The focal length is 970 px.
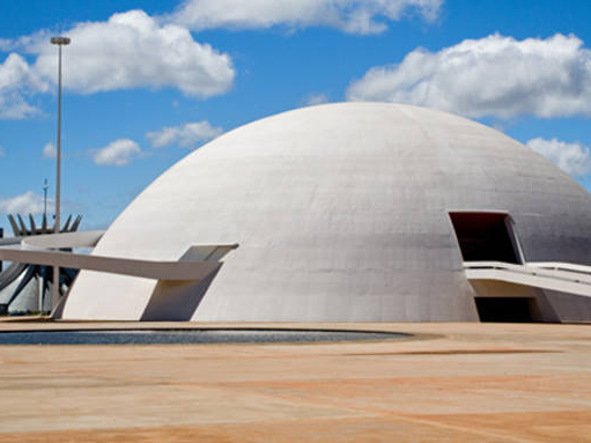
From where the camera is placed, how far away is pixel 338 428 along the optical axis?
10.6 m

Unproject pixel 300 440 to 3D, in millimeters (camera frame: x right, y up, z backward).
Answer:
(48, -2225, -9903)

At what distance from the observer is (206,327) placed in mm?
39565

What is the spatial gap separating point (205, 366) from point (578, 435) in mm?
10907

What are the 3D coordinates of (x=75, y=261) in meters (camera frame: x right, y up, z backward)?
(-10.79, -1.99, -48.44)

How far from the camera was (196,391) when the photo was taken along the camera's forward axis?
14.6m

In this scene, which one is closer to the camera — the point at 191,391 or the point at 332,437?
the point at 332,437

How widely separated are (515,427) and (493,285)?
1522 inches

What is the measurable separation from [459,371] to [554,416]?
21.5ft

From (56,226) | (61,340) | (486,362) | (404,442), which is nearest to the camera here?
(404,442)

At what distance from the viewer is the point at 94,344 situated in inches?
1135

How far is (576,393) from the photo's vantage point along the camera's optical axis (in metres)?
13.8

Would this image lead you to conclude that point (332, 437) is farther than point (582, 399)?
No

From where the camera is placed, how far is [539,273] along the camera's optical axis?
46028mm

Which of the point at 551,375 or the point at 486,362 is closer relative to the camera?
the point at 551,375

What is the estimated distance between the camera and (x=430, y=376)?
1693 centimetres

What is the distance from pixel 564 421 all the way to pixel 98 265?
39746 millimetres

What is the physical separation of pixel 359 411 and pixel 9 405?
15.1 feet

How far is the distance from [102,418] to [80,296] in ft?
146

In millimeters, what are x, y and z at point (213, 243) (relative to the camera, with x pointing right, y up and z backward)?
(-4217, -1131, -50334)

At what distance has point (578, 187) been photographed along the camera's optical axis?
57045 mm

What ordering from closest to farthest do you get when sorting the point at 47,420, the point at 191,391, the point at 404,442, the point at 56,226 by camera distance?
the point at 404,442, the point at 47,420, the point at 191,391, the point at 56,226

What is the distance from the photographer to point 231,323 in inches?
1790
